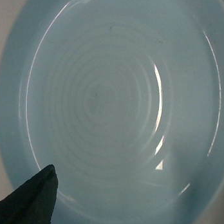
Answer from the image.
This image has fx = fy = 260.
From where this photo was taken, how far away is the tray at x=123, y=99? 166 millimetres
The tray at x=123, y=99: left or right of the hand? left
